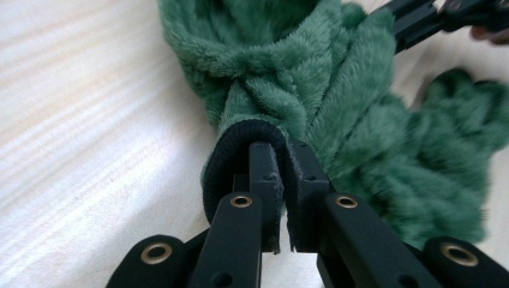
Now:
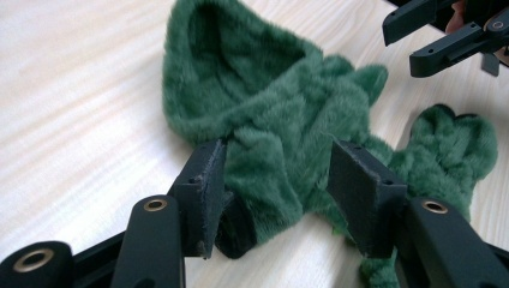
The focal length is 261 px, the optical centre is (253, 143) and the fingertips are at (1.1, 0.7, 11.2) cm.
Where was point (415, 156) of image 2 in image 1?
[432, 120]
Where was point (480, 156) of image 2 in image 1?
[501, 125]
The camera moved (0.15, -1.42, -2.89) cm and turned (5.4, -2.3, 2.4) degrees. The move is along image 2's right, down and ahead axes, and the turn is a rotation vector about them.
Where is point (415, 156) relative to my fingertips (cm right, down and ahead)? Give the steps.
In image 1: (432, 120)
Lens distortion: small
With the camera's turn undone = (432, 120) rotated by (-5.4, 2.3, -2.4) degrees = (446, 136)
Disparity in x = 446 - 415 = 31 px
Pixels from centre = 446 - 253 = 193 px
Depth = (focal length × move right - pixels from centre × move ahead) / disparity = (261 × 0.15 - 193 × (-2.89)) / 31 = (39.15 - (-557.77)) / 31 = 596.92 / 31 = 19.3 cm
Right of the camera ≈ 12.2 cm
Down from the camera ≈ 1.0 cm
From the fingertips = (right, down, depth) - fingertips = (12.2, 1.0, 19.3) - (1.1, 0.7, 11.2) = (11.1, 0.3, 8.1) cm
If I closed now, would that point be between the fingertips? no
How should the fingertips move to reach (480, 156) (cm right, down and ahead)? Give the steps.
In image 1: (501, 125)
Lens distortion: small
With the camera's turn undone = (501, 125) rotated by (-5.4, 2.3, -2.4) degrees = (520, 138)
Disparity in x = 520 - 480 = 40 px
Pixels from centre = 520 - 253 = 267 px
Depth = (focal length × move right - pixels from centre × move ahead) / disparity = (261 × 0.15 - 267 × (-2.89)) / 40 = (39.15 - (-771.63)) / 40 = 810.78 / 40 = 20.3 cm
Right of the camera ≈ 17.9 cm
Down from the camera ≈ 1.0 cm
From the fingertips = (right, down, depth) - fingertips = (17.9, 1.0, 20.3) - (1.1, 0.7, 11.2) = (16.8, 0.3, 9.1) cm
If I closed now, would that point be between the fingertips? no
